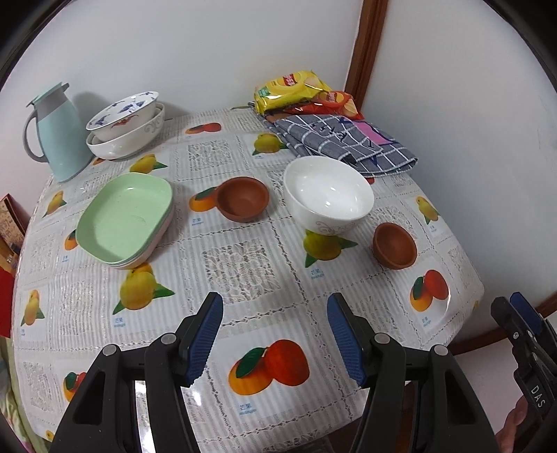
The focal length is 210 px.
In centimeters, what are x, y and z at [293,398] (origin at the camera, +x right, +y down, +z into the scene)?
(1.9, 15.5, 17.3)

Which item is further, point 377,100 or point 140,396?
point 377,100

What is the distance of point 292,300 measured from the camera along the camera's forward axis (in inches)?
9.10

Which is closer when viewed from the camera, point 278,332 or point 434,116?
point 278,332

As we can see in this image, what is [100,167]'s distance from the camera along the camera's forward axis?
332 millimetres

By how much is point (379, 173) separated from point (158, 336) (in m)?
0.441

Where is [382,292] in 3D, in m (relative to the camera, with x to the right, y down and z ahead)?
(0.137, 0.063, 0.246)

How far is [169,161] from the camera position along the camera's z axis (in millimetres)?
340

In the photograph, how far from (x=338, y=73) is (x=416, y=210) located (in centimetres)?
52.9

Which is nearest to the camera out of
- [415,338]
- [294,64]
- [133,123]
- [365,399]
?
[365,399]

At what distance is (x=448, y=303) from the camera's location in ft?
0.774

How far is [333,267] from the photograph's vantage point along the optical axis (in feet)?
0.845

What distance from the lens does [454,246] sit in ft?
0.960

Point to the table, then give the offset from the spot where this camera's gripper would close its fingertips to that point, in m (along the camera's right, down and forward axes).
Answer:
(243,278), offset (-0.036, 0.006, 0.110)

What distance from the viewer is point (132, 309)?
20.1 cm

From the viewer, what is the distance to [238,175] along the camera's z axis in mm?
334

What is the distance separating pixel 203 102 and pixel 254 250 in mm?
469

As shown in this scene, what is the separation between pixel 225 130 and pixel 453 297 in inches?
21.34
